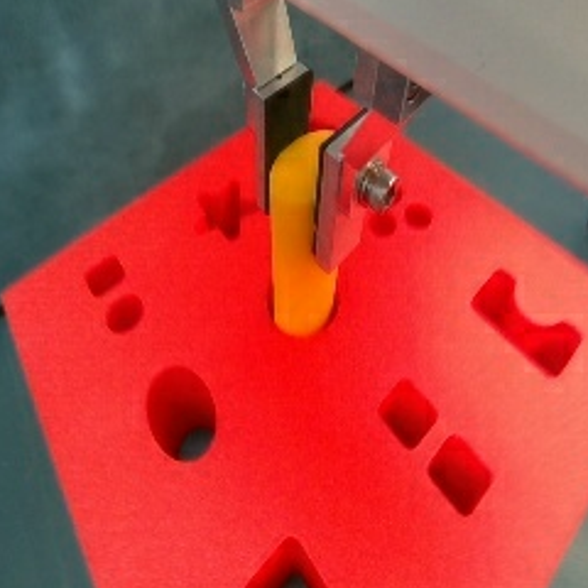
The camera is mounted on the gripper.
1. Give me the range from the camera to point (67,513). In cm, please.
19.0 cm.
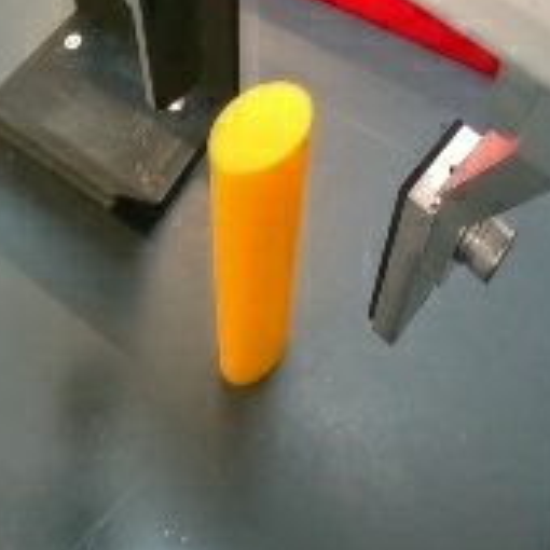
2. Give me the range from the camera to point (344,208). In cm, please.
26.7 cm.
